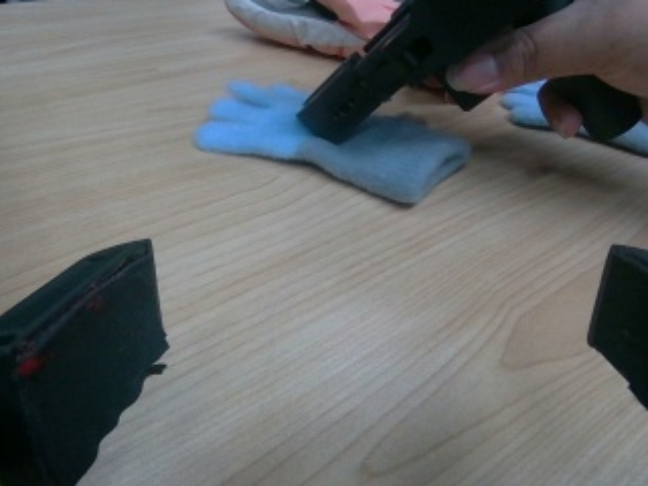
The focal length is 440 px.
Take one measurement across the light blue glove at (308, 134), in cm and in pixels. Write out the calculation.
Real size ≈ 14.1 cm
Endpoints: (210, 108), (453, 173)
Size in pixels = √((453 − 210)² + (173 − 108)²) = 252 px
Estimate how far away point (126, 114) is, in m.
0.250
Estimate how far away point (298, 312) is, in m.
0.155
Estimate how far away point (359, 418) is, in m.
0.128
